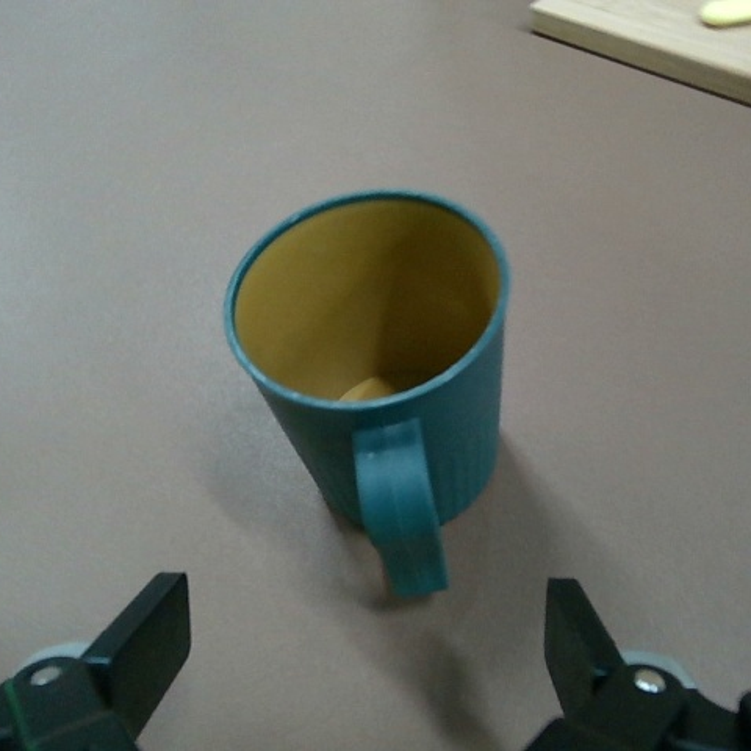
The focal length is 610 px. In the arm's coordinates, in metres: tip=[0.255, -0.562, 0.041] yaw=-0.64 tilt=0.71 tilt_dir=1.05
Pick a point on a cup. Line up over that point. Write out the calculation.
Cup: pixel (371, 359)
Where the gripper would land: (393, 650)
Error right in the picture ≈ -0.006 m
Error up in the picture ≈ 0.112 m
Picture right, in the arm's axes = (cos(yaw), sin(yaw)) = (cos(-0.64), sin(-0.64)) = (0.802, -0.597)
Picture up, in the arm's axes = (-sin(yaw), cos(yaw)) = (0.597, 0.802)
Move = error right * picture right + error up * picture up = -0.006 * (0.802, -0.597) + 0.112 * (0.597, 0.802) = (0.062, 0.093) m
New position = tip + move = (0.255, -0.562) + (0.062, 0.093) = (0.317, -0.469) m
Distance to move = sqrt(0.062^2 + 0.093^2) = 0.112 m
Lined up before the move (within 0.02 m)? 0.112 >= 0.02, so no
